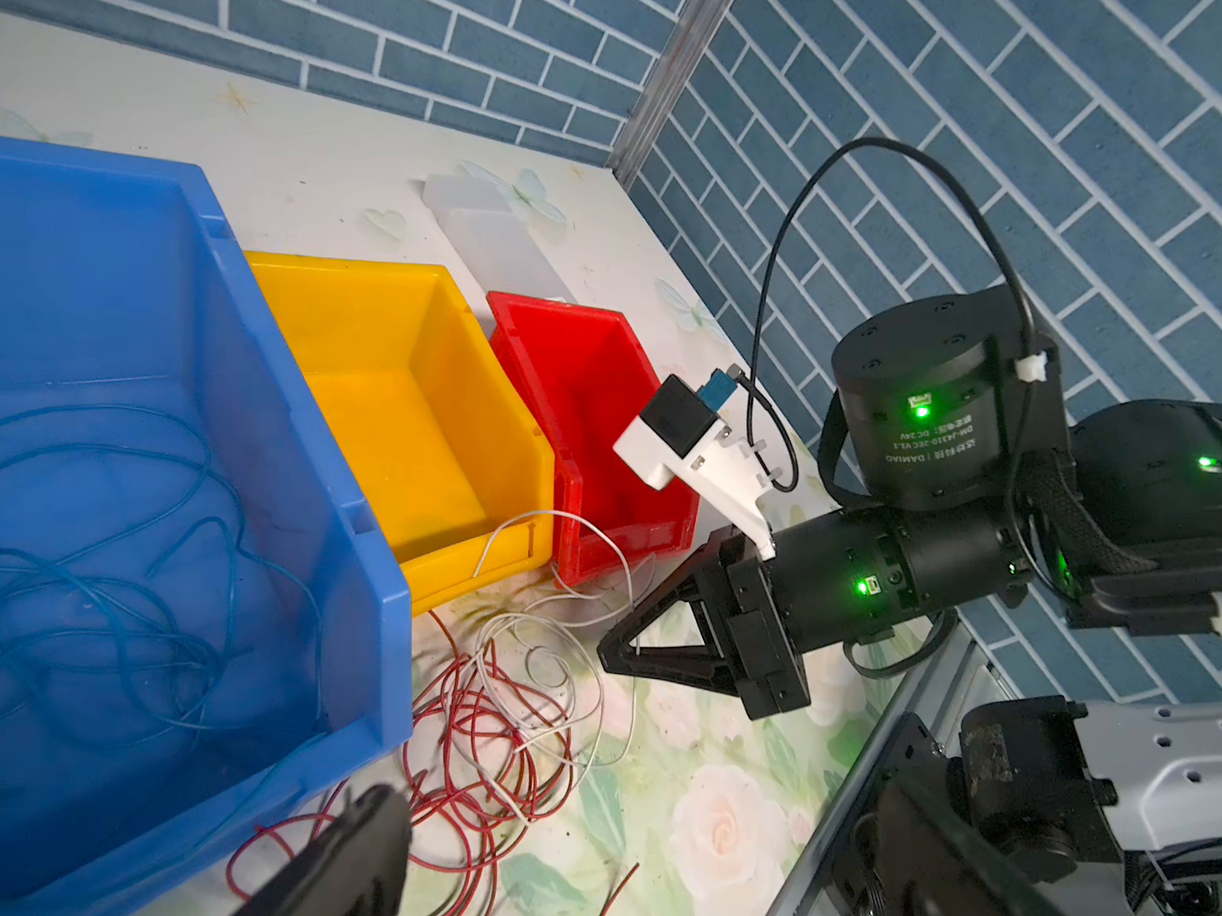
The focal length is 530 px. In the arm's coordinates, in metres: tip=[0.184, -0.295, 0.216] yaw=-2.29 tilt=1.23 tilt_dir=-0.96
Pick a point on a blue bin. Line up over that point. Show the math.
Blue bin: at (358, 571)
Spot straight below the gripper: (375, 888)
Offset right in the picture ≈ -0.052 m
Offset up in the picture ≈ 0.074 m
Picture right, in the arm's axes = (cos(yaw), sin(yaw)) = (cos(-2.29), sin(-2.29)) = (-0.659, -0.752)
Picture up, in the arm's axes = (-sin(yaw), cos(yaw)) = (0.752, -0.659)
Move = offset right × picture right + offset up × picture up = -0.052 × (-0.659, -0.752) + 0.074 × (0.752, -0.659) = (0.090, -0.010) m
Goal = tip + move = (0.184, -0.295) + (0.090, -0.010) = (0.274, -0.305) m
Length of the move = √(0.090² + (-0.010)²) = 0.091 m
Lined up already (within 0.02 m)? 0.091 ≥ 0.02, so no
